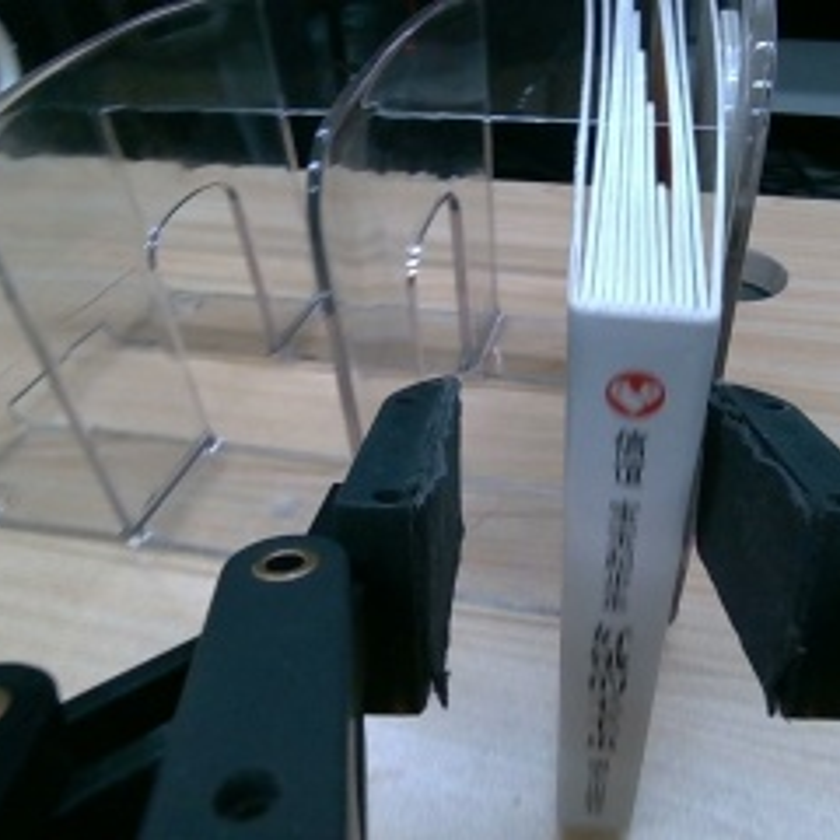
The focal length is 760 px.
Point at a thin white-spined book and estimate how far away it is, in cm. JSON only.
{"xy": [659, 418], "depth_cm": 7.8}
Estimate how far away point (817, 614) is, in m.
0.075
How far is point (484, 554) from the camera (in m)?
0.224
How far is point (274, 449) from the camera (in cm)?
26.1
